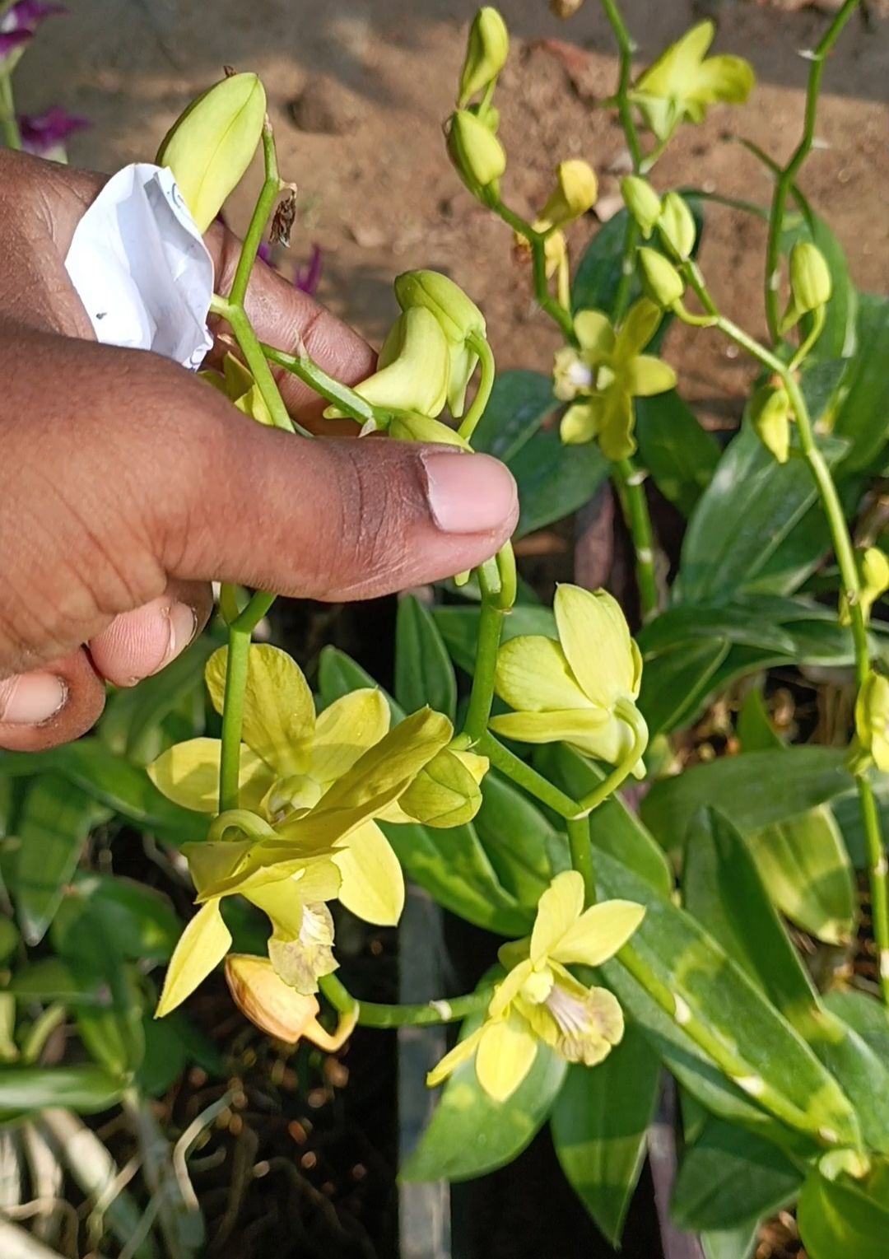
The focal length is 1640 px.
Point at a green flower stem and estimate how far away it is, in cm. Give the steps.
Location: (717, 1047)
Edges: (618, 954), (835, 1144)
Span in pixels = √((835 - 618)² + (1144 - 954)²) = 288 px
True span ≈ 5.8 cm
Depth = focal length · true span / span in pixels = 1640 · 5.8 / 288 = 33.0 cm
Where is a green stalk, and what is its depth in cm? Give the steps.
Location: (403, 1013)
Edges: (328, 1000), (482, 1009)
Span in pixels = √((482 - 328)² + (1009 - 1000)²) = 154 px
True span ≈ 3.0 cm
Depth = focal length · true span / span in pixels = 1640 · 3.0 / 154 = 31.9 cm
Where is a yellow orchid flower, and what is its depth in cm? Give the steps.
Location: (295, 818)
Edges: (164, 1013), (353, 692)
Span in pixels = √((353 - 164)² + (1013 - 692)²) = 373 px
True span ≈ 6.7 cm
Depth = focal length · true span / span in pixels = 1640 · 6.7 / 373 = 29.5 cm
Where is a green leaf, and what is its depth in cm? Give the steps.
Location: (728, 1010)
Edges: (596, 863), (853, 1142)
Span in pixels = √((853 - 596)² + (1142 - 863)²) = 379 px
True span ≈ 8.4 cm
Depth = focal length · true span / span in pixels = 1640 · 8.4 / 379 = 36.3 cm
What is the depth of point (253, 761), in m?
0.316
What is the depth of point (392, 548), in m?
0.288
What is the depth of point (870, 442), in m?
0.487
